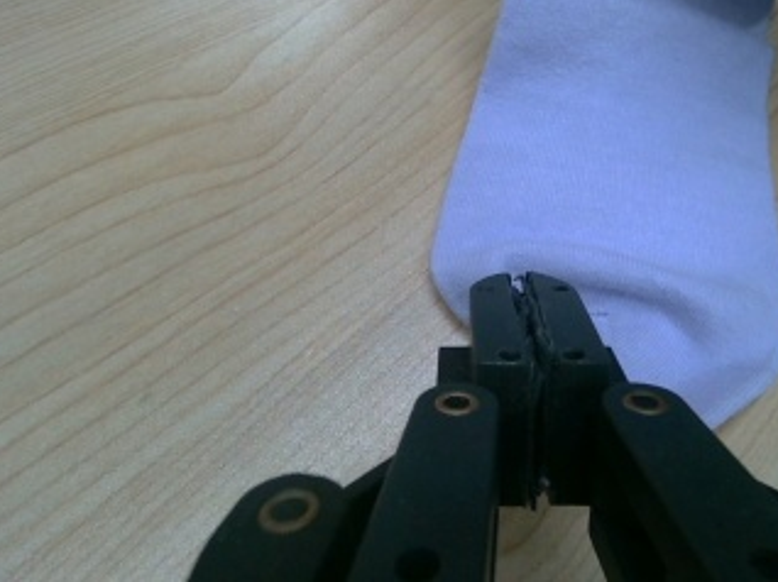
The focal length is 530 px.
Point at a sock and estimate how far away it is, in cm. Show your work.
Pixel: (607, 196)
Edge pixels: (444, 210), (774, 210)
Size in the image = 774 - 444 = 330 px
True size ≈ 8.5 cm
Distance = focal length · true size / size in the image = 530 · 8.5 / 330 = 13.7 cm
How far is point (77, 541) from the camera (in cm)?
9.2
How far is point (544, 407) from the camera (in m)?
0.076
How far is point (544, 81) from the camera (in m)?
0.137
